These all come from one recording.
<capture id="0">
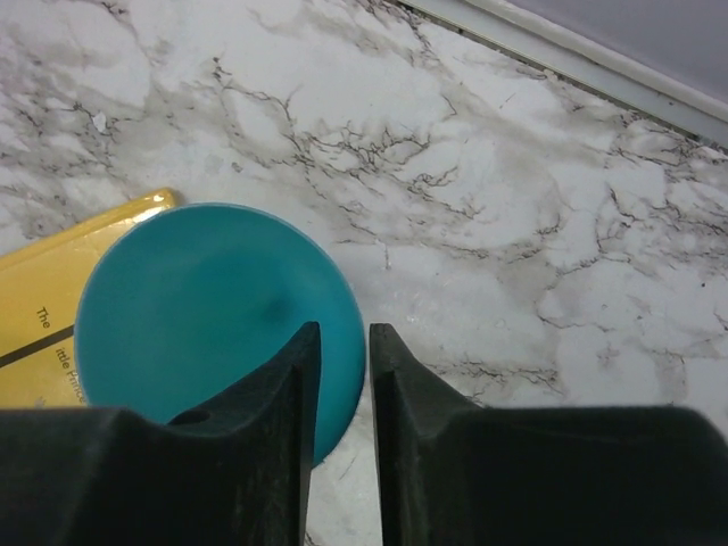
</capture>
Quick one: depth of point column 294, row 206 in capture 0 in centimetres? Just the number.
29.0
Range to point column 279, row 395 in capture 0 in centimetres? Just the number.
8.7
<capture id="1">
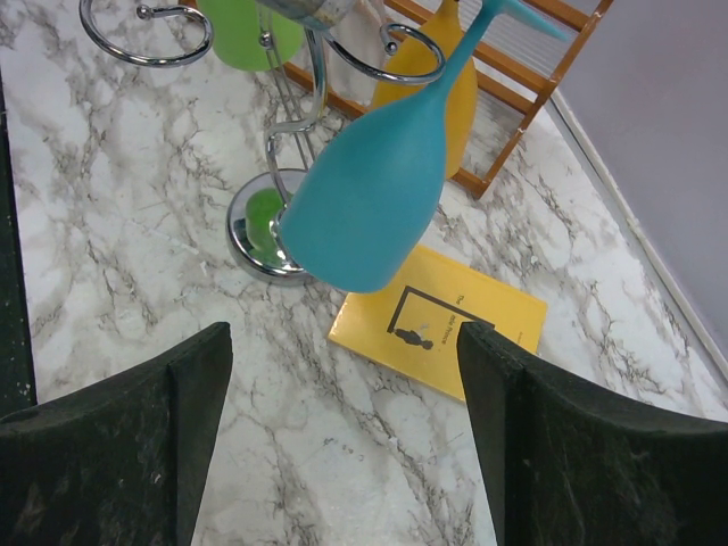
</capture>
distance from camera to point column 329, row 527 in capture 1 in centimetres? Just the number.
41.2
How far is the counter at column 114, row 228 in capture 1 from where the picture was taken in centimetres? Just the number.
49.7
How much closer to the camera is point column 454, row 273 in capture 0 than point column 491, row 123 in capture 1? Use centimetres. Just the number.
34.2
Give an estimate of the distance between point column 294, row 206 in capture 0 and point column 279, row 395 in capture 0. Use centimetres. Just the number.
21.6
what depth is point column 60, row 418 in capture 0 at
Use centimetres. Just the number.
3.4
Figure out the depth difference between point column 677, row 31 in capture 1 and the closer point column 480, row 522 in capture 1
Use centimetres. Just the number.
7.4
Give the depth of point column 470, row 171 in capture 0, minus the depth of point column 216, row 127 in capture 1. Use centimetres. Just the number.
-27.3
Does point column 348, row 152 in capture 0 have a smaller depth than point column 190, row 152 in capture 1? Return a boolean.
true
